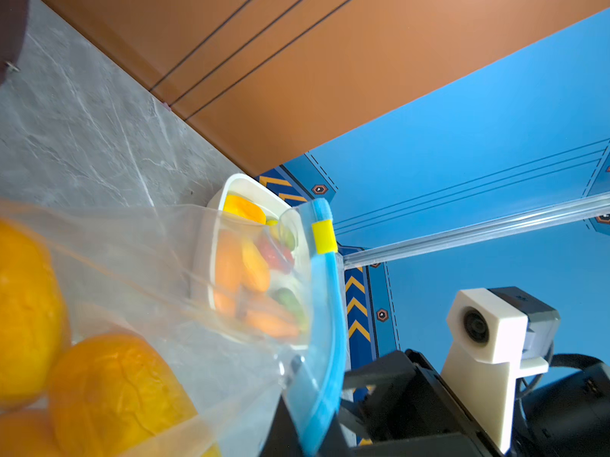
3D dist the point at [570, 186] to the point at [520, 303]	83.7 centimetres
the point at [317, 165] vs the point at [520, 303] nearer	The point at [520, 303]
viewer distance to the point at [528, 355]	14.2 centimetres
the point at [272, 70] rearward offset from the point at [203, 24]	5.8 centimetres
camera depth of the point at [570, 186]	69.5 centimetres
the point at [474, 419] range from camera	16.6 centimetres
